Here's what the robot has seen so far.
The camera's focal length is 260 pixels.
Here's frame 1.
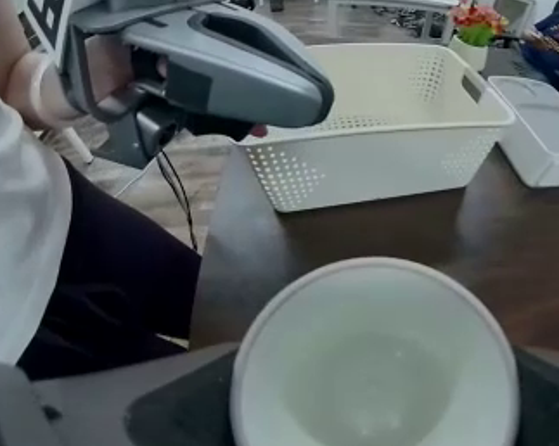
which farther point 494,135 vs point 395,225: Point 395,225.
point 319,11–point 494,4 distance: 111.0in.
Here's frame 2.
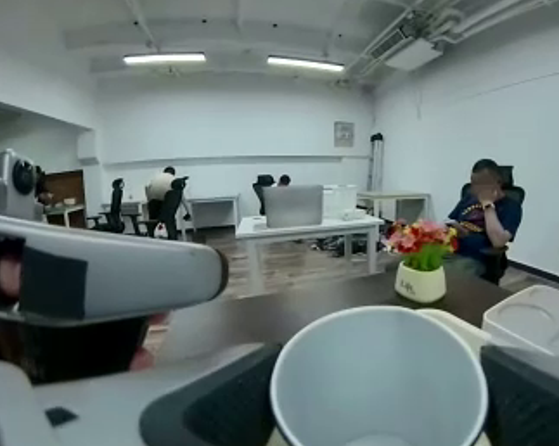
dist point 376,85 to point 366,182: 87.0in.
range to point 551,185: 59.9in.
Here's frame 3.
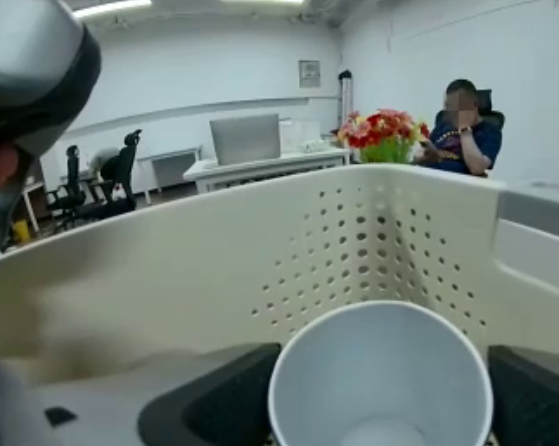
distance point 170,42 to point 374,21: 139.4in.
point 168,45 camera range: 168.3in.
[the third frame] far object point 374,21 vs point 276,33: Point 276,33.
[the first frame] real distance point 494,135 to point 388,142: 5.7in.
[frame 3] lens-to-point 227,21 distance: 168.3in.
